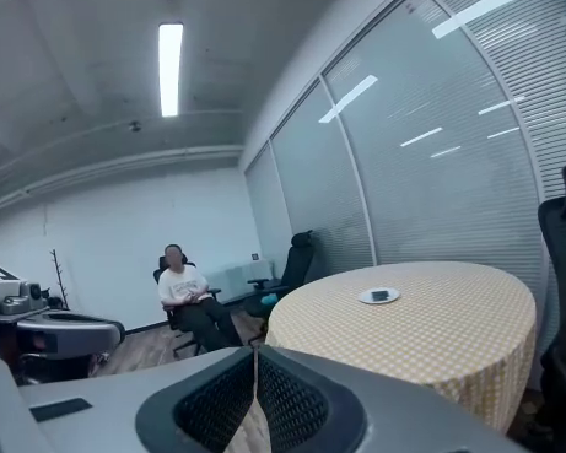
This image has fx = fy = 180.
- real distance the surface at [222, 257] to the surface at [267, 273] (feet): 2.6
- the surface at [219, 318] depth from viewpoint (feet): 4.8
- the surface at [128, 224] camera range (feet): 7.9
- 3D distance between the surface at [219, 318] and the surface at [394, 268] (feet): 4.7
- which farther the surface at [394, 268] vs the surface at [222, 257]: surface at [222, 257]
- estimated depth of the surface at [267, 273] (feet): 9.2
